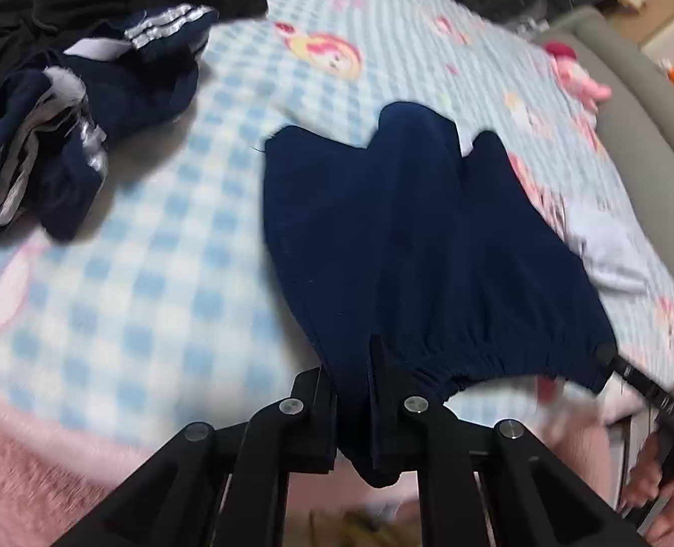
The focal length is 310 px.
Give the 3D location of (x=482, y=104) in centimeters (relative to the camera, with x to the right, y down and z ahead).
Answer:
(25.8, -30.4, 45.0)

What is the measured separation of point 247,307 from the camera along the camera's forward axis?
0.15m

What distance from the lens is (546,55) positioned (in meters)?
0.68

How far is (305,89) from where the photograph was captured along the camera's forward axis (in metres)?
0.24

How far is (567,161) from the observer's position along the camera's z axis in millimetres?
485

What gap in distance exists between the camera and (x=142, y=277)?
0.429 ft

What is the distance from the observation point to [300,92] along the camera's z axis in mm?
239

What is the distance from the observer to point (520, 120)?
1.617 feet

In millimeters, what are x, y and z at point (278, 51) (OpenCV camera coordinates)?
(-64, -231, 258)

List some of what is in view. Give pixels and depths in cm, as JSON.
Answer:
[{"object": "pink plush toy", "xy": [578, 73], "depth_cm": 57.3}, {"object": "checked bedspread", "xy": [165, 244], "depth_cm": 14.5}]

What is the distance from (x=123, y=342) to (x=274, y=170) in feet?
0.45

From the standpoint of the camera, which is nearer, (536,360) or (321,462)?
(321,462)

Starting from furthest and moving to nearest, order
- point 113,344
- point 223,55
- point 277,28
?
1. point 277,28
2. point 223,55
3. point 113,344

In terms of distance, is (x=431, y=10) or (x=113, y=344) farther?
(x=431, y=10)

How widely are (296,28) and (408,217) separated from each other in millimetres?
307

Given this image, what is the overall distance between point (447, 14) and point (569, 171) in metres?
0.63

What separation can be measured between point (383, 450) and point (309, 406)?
0.03 metres

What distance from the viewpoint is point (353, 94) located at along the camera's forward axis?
10.77 inches
